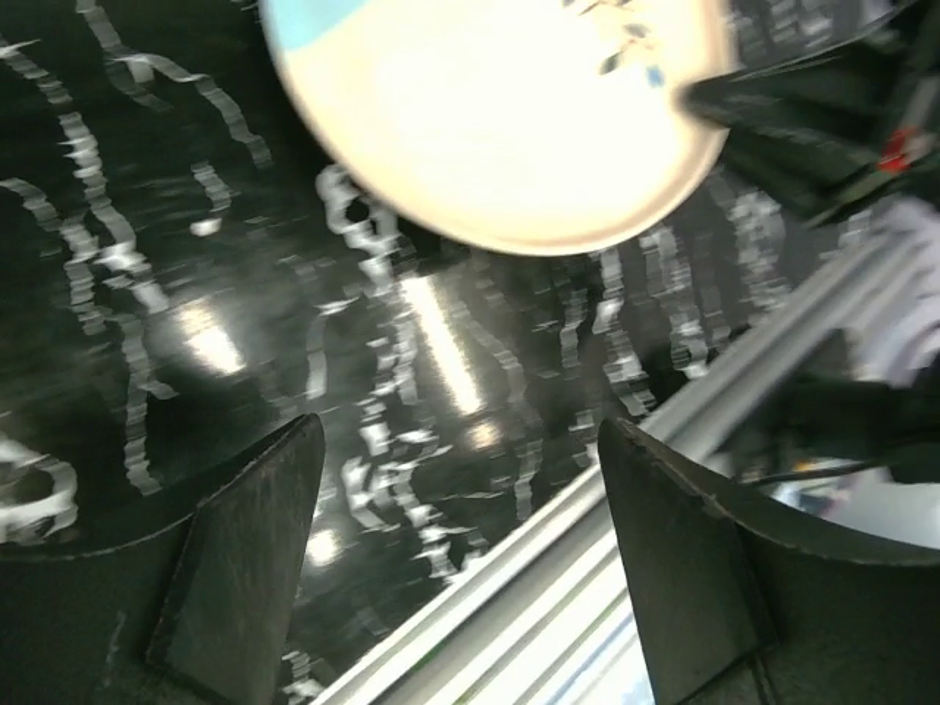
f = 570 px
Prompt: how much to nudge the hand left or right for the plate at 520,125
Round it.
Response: 2 centimetres to the right.

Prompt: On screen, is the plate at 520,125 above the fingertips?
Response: Yes.

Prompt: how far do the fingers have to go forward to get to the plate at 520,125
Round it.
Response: That'd be 15 centimetres.

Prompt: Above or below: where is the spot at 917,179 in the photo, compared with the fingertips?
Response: The spot at 917,179 appears above the fingertips in the photo.

